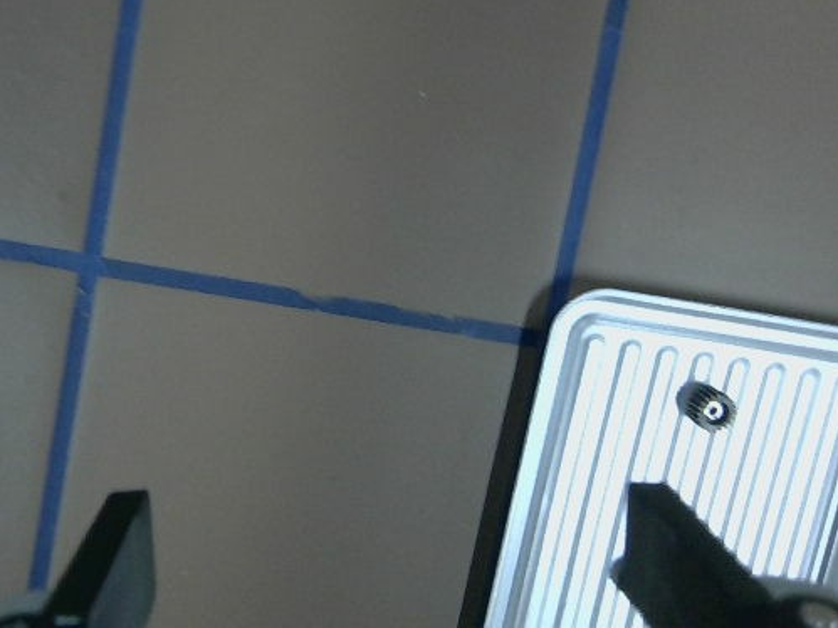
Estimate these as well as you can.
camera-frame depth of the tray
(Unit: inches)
16.4 inches
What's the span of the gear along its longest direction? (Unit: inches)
1.3 inches
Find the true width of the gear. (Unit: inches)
0.8 inches
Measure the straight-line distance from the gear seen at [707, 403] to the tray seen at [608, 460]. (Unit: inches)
2.3 inches
